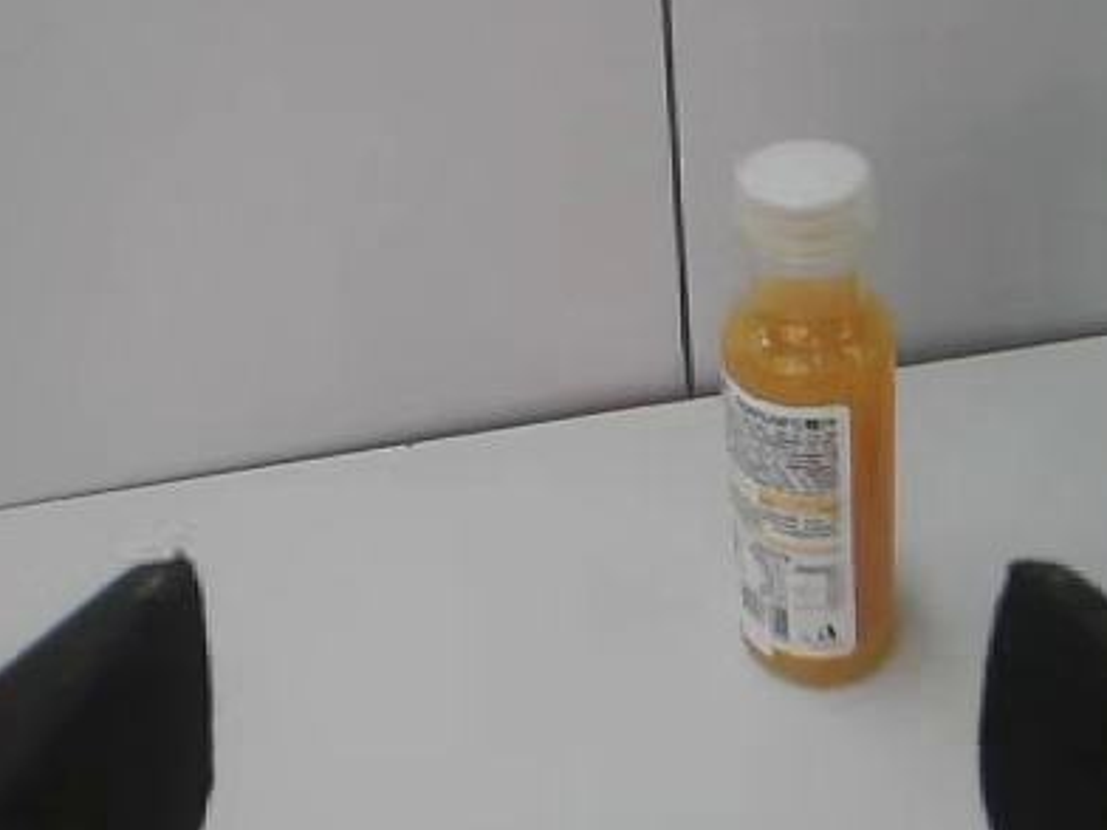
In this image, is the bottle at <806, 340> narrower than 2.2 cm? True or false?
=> false
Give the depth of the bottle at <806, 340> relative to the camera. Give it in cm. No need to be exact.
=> 40 cm
